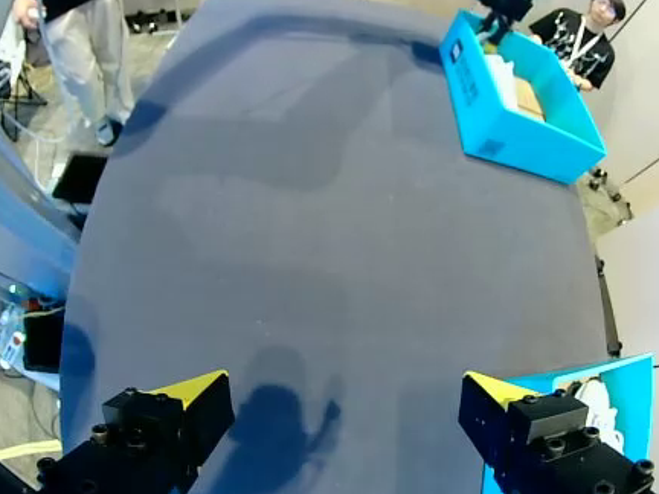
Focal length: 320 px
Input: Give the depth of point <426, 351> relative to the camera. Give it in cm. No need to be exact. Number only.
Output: 42
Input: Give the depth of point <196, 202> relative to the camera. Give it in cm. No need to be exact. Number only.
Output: 45
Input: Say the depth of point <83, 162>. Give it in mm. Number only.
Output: 868
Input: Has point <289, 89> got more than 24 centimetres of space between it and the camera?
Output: Yep.
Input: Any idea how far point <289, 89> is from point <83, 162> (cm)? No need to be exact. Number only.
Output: 86
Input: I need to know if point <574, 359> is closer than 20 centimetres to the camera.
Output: Nope.
